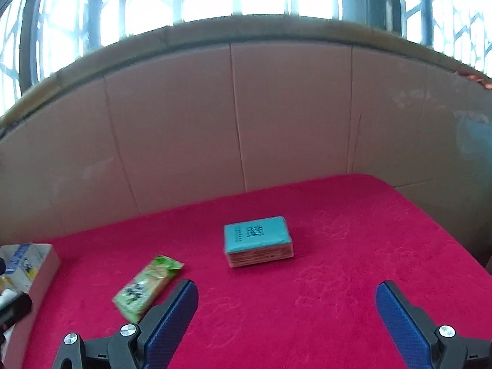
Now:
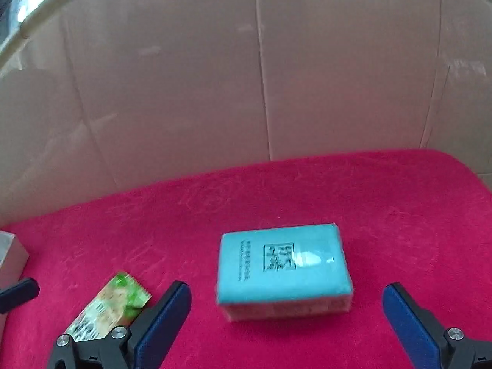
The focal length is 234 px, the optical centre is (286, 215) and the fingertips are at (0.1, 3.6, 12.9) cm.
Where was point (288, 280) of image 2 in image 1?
[260, 239]
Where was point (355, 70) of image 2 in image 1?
[296, 127]
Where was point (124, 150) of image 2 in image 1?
[149, 184]
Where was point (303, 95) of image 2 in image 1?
[264, 147]
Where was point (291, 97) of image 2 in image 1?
[256, 149]
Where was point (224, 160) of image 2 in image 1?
[217, 191]
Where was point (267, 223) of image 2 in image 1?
[247, 219]
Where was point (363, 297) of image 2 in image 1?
[303, 251]
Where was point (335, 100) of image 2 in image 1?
[284, 148]
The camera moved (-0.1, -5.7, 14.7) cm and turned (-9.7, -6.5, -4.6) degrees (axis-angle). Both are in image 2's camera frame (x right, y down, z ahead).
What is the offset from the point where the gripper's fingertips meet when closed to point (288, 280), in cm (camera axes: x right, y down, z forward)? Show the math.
In image 1: (260, 239)
Lens distortion: small
Without the rotation = (260, 239) rotated by (9.7, 6.5, 4.6) degrees = (286, 198)
Parallax in y = 198 - 280 = -82 px
Pixels from centre = 198 - 215 = -17 px
Depth = (focal length · move down - pixels from centre · move ahead) / parallax = (234 · (-5.7) - (-17) · 14.7) / (-82) = (-1333.8 - (-249.9)) / (-82) = -1083.9 / (-82) = 13.2 cm
Right of the camera = (x - centre x) · depth / focal length = (288 - 286) · 13.2 / 234 = 0.1 cm
Down from the camera = (y - centre y) · depth / focal length = (280 - 215) · 13.2 / 234 = 3.7 cm
Offset = (right, down, depth) - fingertips = (0.1, 3.7, 13.2) - (0.1, 3.6, 12.9) = (0.0, 0.1, 0.3) cm
Would closing now pinch that exact spot? yes
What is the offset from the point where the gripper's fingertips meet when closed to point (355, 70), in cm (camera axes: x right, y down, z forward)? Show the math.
In image 1: (296, 127)
Lens distortion: too large to triangulate
Depth by eye ≈ 19.2 cm
Right of the camera ≈ 6.9 cm
Down from the camera ≈ -14.4 cm
Offset = (right, down, depth) - fingertips = (6.9, -14.4, 19.2) - (0.1, 3.6, 12.9) = (6.8, -18.0, 6.3) cm
Would closing now pinch that exact spot? no
